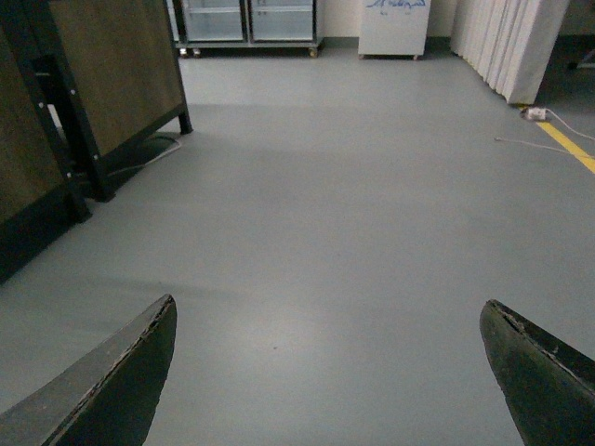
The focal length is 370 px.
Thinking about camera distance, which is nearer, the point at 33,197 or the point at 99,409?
the point at 99,409

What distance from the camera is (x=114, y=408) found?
0.071 metres

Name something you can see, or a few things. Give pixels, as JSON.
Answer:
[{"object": "bare grey floor", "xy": [352, 205]}]

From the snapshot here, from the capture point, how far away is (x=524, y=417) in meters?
0.083

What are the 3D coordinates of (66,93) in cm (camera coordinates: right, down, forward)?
(-65.1, -37.8, 103.2)

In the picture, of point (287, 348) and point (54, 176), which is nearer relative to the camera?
point (287, 348)

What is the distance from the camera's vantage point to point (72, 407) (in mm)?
62

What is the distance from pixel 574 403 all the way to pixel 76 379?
9.4cm

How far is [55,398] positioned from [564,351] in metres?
0.099

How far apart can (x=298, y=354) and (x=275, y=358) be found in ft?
0.145

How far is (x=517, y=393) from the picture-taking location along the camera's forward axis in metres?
0.085

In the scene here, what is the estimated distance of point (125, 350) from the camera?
0.246 feet

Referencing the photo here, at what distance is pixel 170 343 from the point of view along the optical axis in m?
0.094

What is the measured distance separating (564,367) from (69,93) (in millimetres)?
1255

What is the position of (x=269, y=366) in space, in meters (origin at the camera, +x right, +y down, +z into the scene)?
(-0.053, 0.255, 0.676)

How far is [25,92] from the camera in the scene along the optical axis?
0.909 meters

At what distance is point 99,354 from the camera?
2.92 inches
